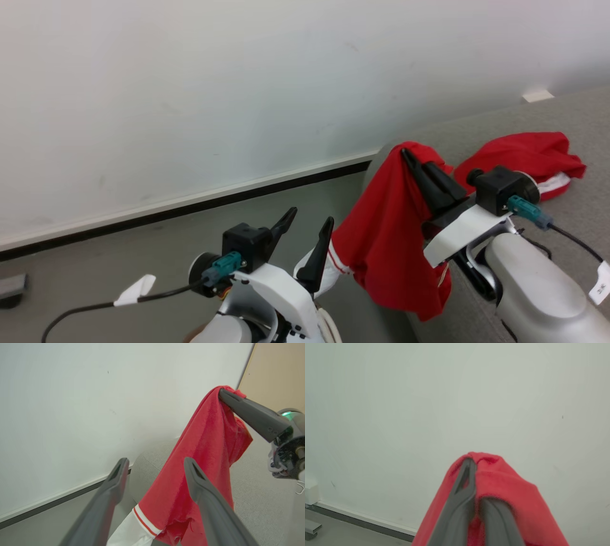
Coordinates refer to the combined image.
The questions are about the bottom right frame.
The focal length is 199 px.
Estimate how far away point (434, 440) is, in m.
0.68
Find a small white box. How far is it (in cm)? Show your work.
Position in the image: (307, 491)
Endpoints: (306, 480), (309, 505)
Size in the image = √((309 - 306)² + (505 - 480)²) = 25 px
Actual size ≈ 11.3 cm
Depth = focal length × actual size / size in the image = 199 × 11.3 / 25 = 89.9 cm
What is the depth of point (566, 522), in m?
0.64
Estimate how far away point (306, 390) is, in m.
0.77
